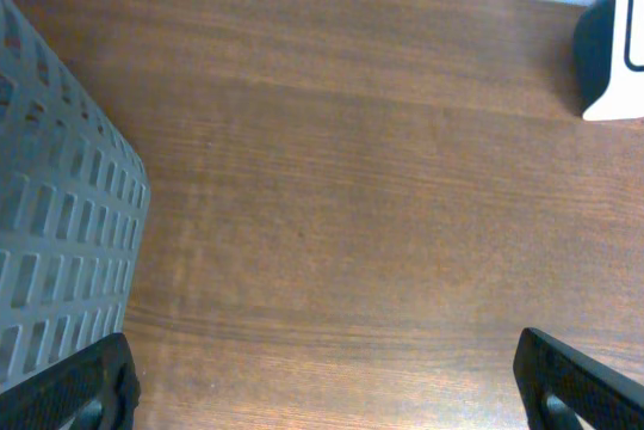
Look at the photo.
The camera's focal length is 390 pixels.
Do you need to move left to be aligned with the grey perforated plastic bin at column 26, row 239?
=> yes
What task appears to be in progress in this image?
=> Unclear; the open gripper holds nothing.
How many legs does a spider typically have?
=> Eight legs.
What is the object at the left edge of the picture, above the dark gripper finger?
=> It is a grey plastic basket with rows of slotted holes.
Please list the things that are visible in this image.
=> Wooden surface, grey perforated basket, white and dark object, two black gripper fingers.
How far forward must the end effector still travel before its fingertips draw even with the grey perforated plastic bin at column 26, row 239?
=> about 10.4 cm
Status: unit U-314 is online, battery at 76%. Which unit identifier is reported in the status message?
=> U-314
